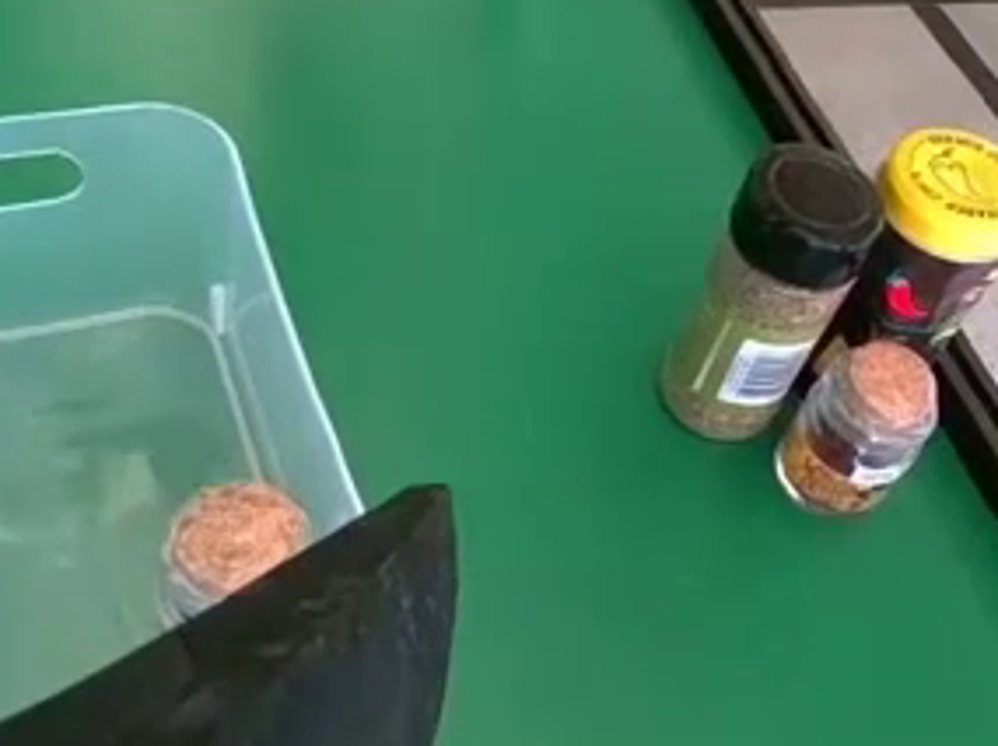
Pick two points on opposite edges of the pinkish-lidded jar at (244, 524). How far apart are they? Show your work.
True span ~ 3.3 cm
Edges: (169, 571), (288, 498)
Span in the image = sqrt((288 - 169)**2 + (571 - 498)**2) = 140 px
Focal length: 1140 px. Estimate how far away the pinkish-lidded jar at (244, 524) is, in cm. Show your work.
Distance from the camera = focal length * true span / span in the image = 1140 * 3.3 / 140 = 26.9 cm
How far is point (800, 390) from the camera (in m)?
0.423
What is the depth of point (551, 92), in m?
0.511
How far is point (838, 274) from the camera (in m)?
0.345
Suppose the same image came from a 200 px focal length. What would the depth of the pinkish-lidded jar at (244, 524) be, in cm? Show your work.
Distance from the camera = focal length * true span / span in the image = 200 * 3.3 / 140 = 4.7 cm
